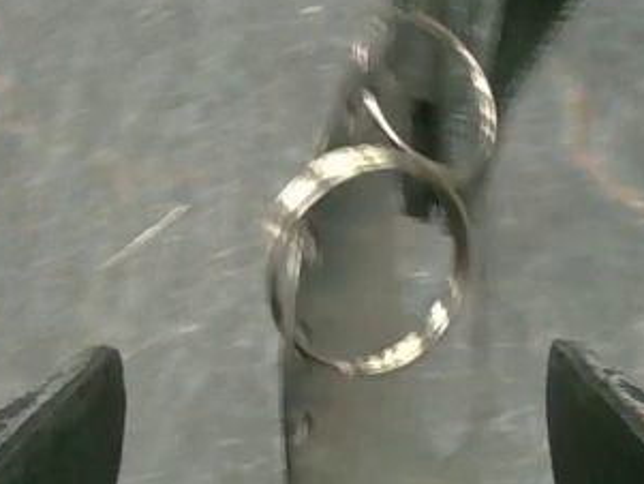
Q: If I'm looking through this camera, how far away is the spot at pixel (461, 185)?
(1) 43.9cm
(2) 8.8cm
(3) 15.0cm
(4) 25.7cm
A: (3) 15.0cm
Q: What's the distance from my viewpoint to the spot at pixel (187, 195)?
(1) 64.2cm
(2) 30.3cm
(3) 288.4cm
(4) 136.0cm
A: (1) 64.2cm
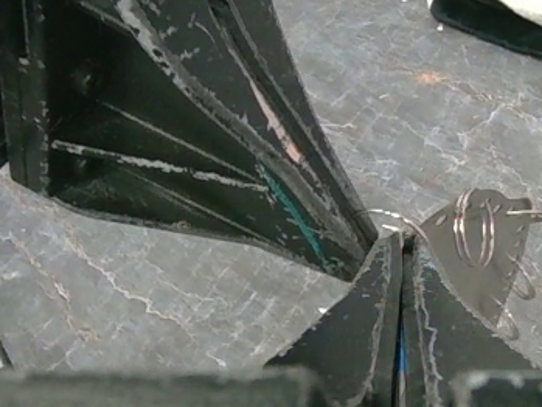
Q: If I'm looking through this camera, how far away is the spot at pixel (45, 264)?
(1) 162.5cm
(2) 47.3cm
(3) 107.7cm
(4) 71.4cm
A: (2) 47.3cm
Q: What's the distance from my viewpoint to the spot at pixel (522, 73)?
(1) 47.5cm
(2) 26.2cm
A: (1) 47.5cm
